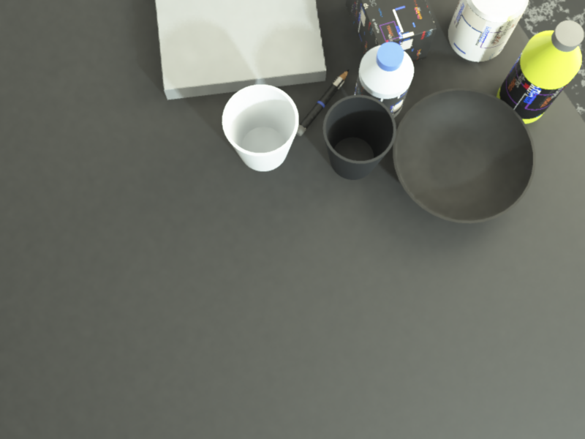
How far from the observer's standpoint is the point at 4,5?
101.5 centimetres

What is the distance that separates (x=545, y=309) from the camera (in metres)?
0.92

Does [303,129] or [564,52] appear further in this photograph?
[303,129]

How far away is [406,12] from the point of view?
3.038 ft

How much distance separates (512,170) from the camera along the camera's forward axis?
3.095 feet

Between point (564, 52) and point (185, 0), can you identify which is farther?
point (185, 0)

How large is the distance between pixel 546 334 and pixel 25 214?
0.64 meters

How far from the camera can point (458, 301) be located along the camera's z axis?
91.9 cm

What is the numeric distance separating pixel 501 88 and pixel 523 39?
91mm

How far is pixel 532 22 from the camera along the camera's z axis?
185.8 centimetres

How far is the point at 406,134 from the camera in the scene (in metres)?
0.95

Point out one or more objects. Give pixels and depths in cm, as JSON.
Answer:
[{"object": "bottle", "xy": [542, 70], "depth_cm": 85.1}]

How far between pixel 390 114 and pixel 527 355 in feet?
1.05

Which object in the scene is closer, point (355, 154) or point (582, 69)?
point (355, 154)

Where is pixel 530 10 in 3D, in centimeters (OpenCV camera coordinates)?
(57.0, -50.0, 186.6)

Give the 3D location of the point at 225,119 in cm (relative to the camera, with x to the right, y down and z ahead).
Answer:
(-7.5, -11.2, 87.7)

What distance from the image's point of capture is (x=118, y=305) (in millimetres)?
917

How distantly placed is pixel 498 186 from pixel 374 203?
0.15 metres
